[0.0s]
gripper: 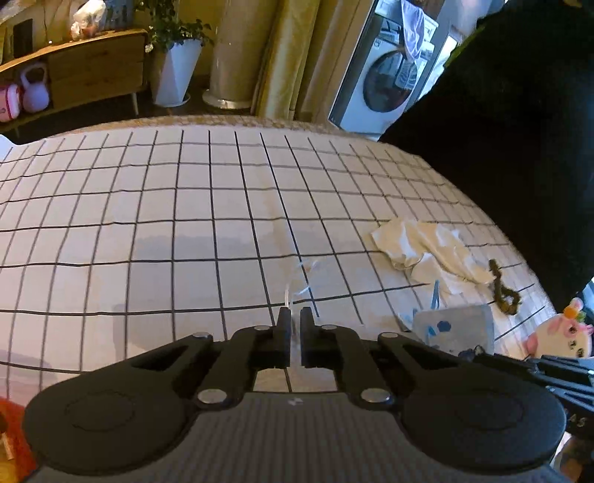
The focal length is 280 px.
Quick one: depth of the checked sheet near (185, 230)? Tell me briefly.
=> Maybe 24.5 centimetres.
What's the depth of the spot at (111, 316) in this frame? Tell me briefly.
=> Maybe 17.4 centimetres.
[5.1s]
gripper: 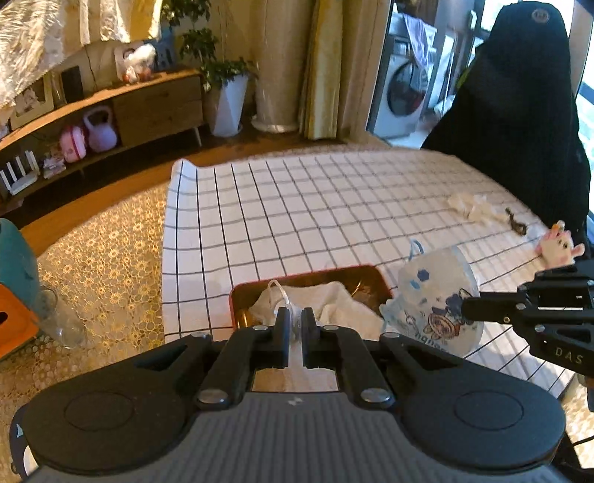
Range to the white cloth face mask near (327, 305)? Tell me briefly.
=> About 29.2 centimetres.
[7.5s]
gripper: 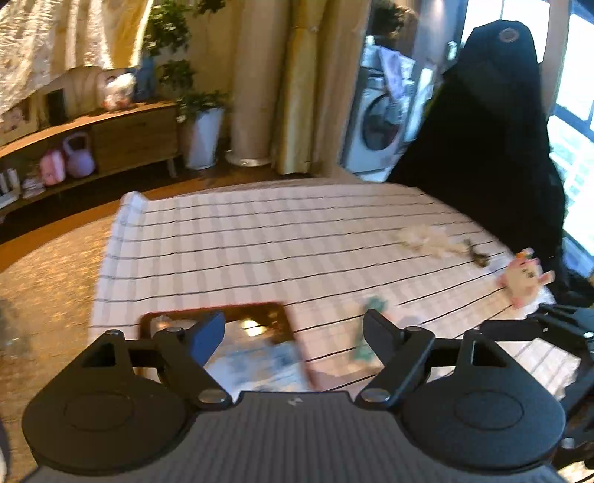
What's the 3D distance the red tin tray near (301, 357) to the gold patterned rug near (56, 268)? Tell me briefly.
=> Looks like 46.3 centimetres.
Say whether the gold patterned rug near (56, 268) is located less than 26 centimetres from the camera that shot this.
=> no
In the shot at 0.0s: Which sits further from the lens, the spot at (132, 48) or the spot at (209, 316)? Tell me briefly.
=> Farther: the spot at (132, 48)
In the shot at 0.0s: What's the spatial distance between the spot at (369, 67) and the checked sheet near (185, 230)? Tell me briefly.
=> Roughly 158.0 centimetres in a straight line.
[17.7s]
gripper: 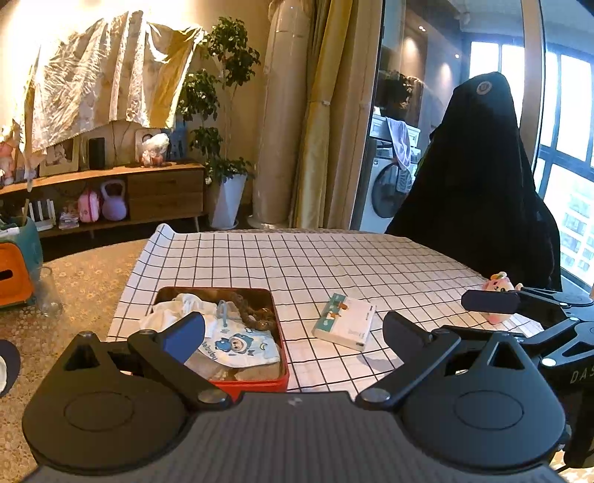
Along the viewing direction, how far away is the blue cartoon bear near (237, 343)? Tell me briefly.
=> Maybe 32.6 centimetres.
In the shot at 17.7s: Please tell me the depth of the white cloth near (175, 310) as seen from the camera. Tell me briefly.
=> Roughly 35.4 centimetres.
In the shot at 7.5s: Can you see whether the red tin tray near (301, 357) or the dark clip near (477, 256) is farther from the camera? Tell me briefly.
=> The dark clip is the more distant one.
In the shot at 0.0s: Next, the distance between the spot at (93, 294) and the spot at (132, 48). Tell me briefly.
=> I'd say 137.4 centimetres.
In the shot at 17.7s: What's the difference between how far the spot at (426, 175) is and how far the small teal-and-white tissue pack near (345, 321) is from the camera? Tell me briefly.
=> Just about 53.0 centimetres.
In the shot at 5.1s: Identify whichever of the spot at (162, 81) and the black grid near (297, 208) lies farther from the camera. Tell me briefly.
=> The spot at (162, 81) lies farther out.
